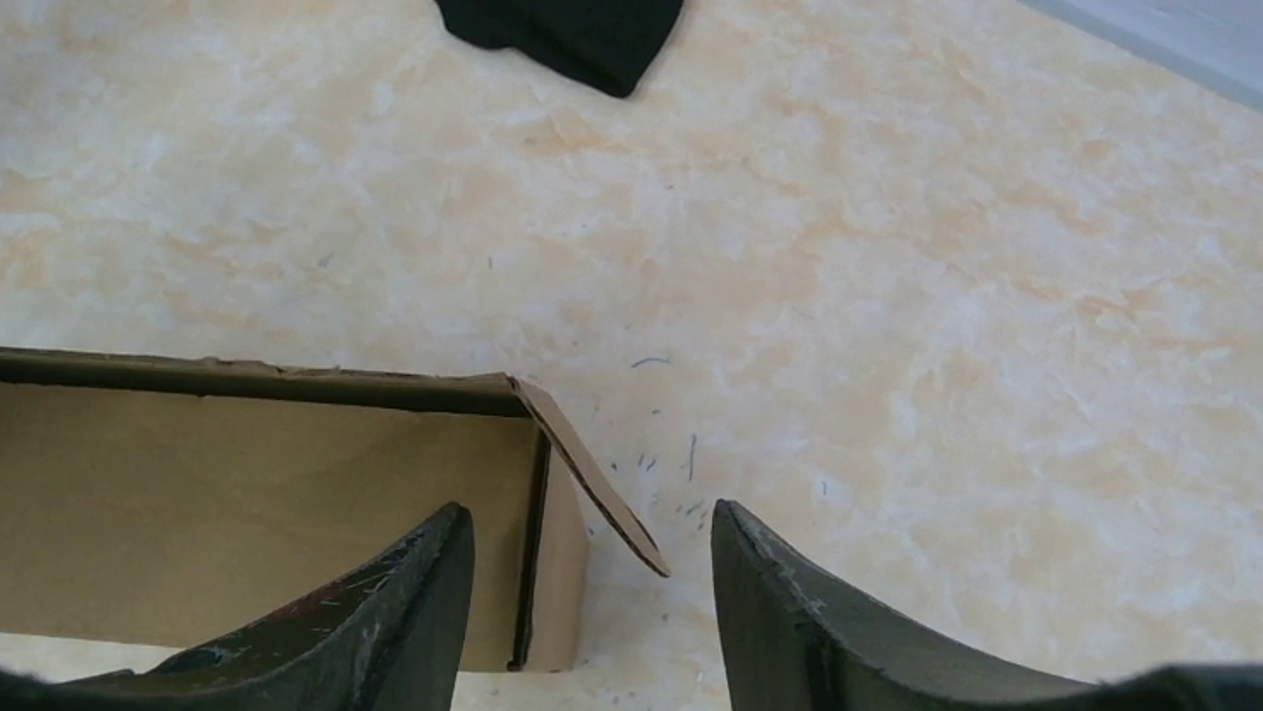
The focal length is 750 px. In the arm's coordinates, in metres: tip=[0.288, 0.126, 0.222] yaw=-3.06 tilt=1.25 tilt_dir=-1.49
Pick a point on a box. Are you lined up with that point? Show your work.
Box: pixel (127, 497)
Going straight down, the gripper lands at: (596, 629)
Error right in the picture ≈ -0.113 m
Error up in the picture ≈ 0.010 m
Picture right, in the arm's axes = (cos(yaw), sin(yaw)) = (cos(-3.06), sin(-3.06)) = (-0.997, -0.082)
Picture up, in the arm's axes = (-sin(yaw), cos(yaw)) = (0.082, -0.997)
Move = error right × picture right + error up × picture up = -0.113 × (-0.997, -0.082) + 0.010 × (0.082, -0.997) = (0.113, -0.001) m
New position = tip + move = (0.288, 0.126) + (0.113, -0.001) = (0.401, 0.125) m
Distance to move = √(0.113² + (-0.001)²) = 0.113 m
Lined up (within 0.02 m)? 0.113 ≥ 0.02, so no
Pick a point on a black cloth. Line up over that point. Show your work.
Black cloth: pixel (592, 38)
Going straight down, the gripper lands at: (596, 629)
Error right in the picture ≈ -0.007 m
Error up in the picture ≈ 0.337 m
Picture right, in the arm's axes = (cos(yaw), sin(yaw)) = (cos(-3.06), sin(-3.06)) = (-0.997, -0.082)
Picture up, in the arm's axes = (-sin(yaw), cos(yaw)) = (0.082, -0.997)
Move = error right × picture right + error up × picture up = -0.007 × (-0.997, -0.082) + 0.337 × (0.082, -0.997) = (0.035, -0.335) m
New position = tip + move = (0.288, 0.126) + (0.035, -0.335) = (0.323, -0.209) m
Distance to move = √(0.035² + (-0.335)²) = 0.337 m
Lined up already (within 0.02 m)? 0.337 ≥ 0.02, so no
